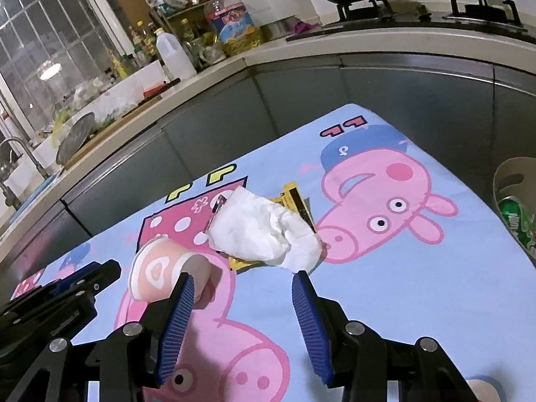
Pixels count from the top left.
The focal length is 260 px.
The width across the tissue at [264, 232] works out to 6.3 centimeters.
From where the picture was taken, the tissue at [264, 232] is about 26.6 centimeters away.
